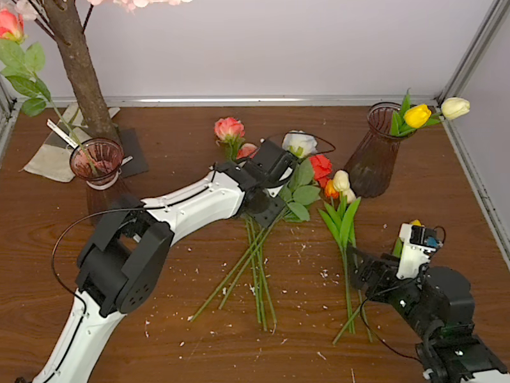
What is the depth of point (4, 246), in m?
0.993
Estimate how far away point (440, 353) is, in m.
0.632
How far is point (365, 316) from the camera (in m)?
0.869
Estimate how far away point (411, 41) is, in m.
1.113
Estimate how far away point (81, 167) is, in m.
0.870
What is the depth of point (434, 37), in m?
1.098
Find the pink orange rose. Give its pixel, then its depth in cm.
(21, 63), 78.7 cm
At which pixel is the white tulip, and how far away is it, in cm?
(454, 107), 82.1 cm
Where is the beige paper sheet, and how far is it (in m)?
(49, 158), 1.120 m
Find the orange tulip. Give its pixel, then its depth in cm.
(330, 188), 101.6 cm
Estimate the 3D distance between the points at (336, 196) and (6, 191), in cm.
75.8
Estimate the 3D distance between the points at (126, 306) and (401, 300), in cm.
44.4
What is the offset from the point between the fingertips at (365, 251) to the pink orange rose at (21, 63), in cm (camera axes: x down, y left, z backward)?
-33.6, 60.9, 7.1
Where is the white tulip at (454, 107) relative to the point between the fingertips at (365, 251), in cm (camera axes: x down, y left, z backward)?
-26.2, -14.4, 3.7
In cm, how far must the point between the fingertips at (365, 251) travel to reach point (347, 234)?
9.7
